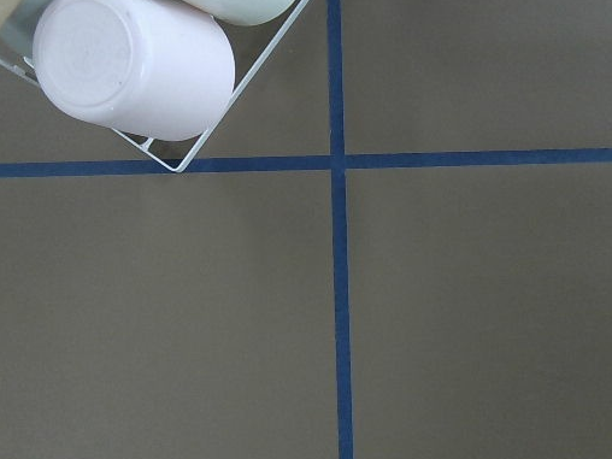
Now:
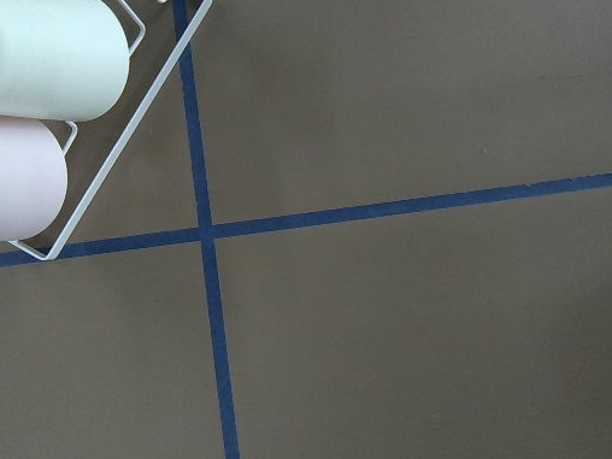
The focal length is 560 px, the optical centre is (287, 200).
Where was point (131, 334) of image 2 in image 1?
[253, 255]
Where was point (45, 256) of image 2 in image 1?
[175, 167]
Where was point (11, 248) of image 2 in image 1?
[141, 156]
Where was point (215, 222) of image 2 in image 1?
[347, 152]
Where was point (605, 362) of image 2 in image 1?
out of view
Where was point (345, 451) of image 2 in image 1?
[457, 395]
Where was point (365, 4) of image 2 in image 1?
out of view
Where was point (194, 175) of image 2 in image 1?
[331, 101]
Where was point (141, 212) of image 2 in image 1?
[273, 134]
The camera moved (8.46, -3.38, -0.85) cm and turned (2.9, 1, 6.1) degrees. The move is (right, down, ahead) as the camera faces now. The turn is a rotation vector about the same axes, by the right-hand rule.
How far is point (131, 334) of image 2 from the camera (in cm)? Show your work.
Match in image 1: (253, 255)
Lens distortion: small
Without the rotation = (253, 255) rotated by (-2.9, -1, -6.1) degrees = (251, 288)
Parallax in x = 251 - 131 = 120 px
Pixels from centre = 251 - 287 = -36 px
Depth = (focal length * move right - pixels from centre * move ahead) / parallax = (560 * 8.46 - (-36) * (-0.85)) / 120 = (4737.6 - 30.6) / 120 = 4707 / 120 = 39.2 cm
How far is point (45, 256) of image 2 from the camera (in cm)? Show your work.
Match in image 1: (175, 167)
Lens distortion: small
Without the rotation = (175, 167) rotated by (-2.9, -1, -6.1) degrees = (164, 208)
Parallax in x = 164 - 45 = 119 px
Pixels from centre = 164 - 287 = -123 px
Depth = (focal length * move right - pixels from centre * move ahead) / parallax = (560 * 8.46 - (-123) * (-0.85)) / 119 = (4737.6 - 104.55) / 119 = 4633.05 / 119 = 38.9 cm
